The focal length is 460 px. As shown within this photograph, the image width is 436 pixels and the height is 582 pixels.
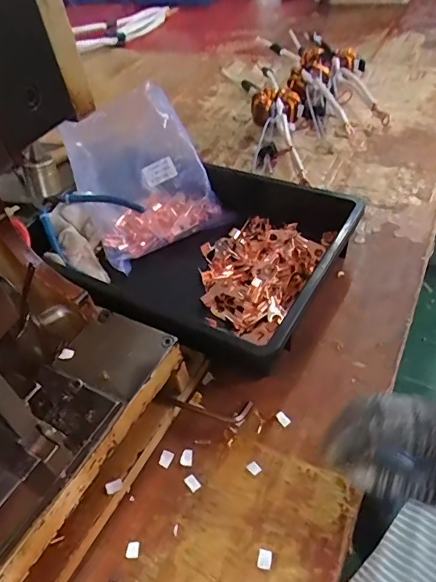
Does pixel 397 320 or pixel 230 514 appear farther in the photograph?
pixel 397 320

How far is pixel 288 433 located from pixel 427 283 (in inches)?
41.84

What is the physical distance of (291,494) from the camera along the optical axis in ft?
1.248

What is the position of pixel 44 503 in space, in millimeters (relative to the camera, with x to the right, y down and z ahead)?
(-116, 142, 309)

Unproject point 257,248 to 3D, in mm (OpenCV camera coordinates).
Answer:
(49, -52, 564)

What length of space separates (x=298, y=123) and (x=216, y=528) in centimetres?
65.2

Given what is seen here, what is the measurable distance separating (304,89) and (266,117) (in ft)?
0.359

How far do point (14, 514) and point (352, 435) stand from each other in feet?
0.756

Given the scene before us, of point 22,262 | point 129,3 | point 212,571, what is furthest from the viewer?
point 129,3

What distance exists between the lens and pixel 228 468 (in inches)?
15.82

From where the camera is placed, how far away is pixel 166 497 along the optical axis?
0.392 m

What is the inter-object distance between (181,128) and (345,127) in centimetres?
27.4

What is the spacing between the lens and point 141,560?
361mm

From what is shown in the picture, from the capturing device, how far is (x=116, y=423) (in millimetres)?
357

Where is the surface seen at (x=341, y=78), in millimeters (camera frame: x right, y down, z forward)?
(223, -381, 832)

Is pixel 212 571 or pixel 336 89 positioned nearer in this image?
pixel 212 571

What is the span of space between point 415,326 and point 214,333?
93.0 centimetres

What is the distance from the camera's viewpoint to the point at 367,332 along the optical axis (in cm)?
47.8

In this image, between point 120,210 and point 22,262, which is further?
point 120,210

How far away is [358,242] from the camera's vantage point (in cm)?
56.6

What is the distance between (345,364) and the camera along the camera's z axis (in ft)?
1.494

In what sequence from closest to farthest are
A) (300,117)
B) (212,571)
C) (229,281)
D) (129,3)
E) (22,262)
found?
(212,571) → (22,262) → (229,281) → (300,117) → (129,3)

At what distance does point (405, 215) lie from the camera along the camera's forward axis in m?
0.588
